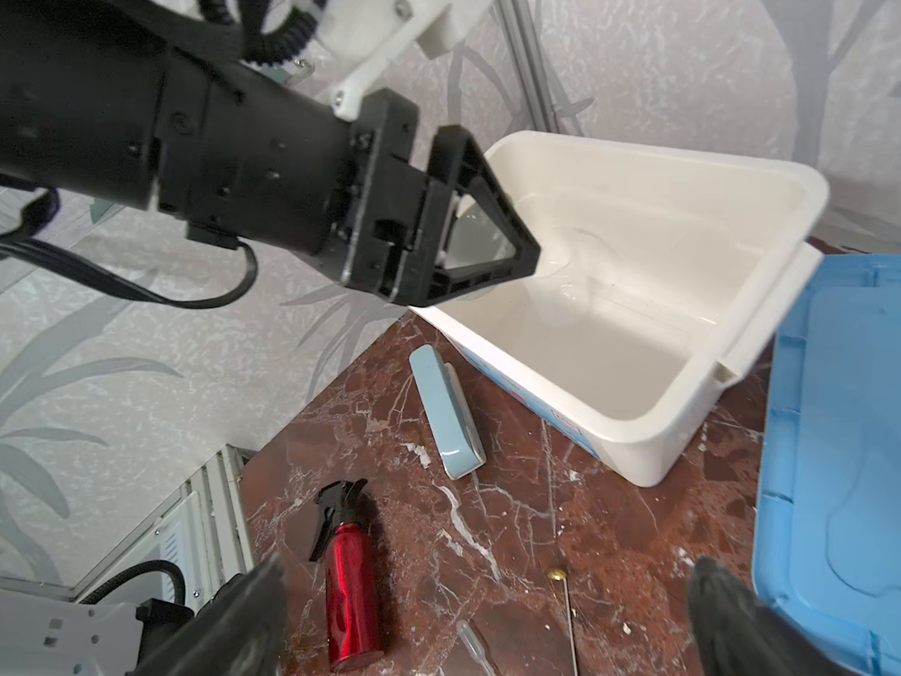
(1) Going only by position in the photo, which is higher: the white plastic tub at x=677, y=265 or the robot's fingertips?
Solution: the white plastic tub at x=677, y=265
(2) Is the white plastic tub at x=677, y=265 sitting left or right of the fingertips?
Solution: right
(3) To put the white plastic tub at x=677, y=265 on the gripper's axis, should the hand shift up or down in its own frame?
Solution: down
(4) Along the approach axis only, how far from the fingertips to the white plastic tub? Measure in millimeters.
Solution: 342
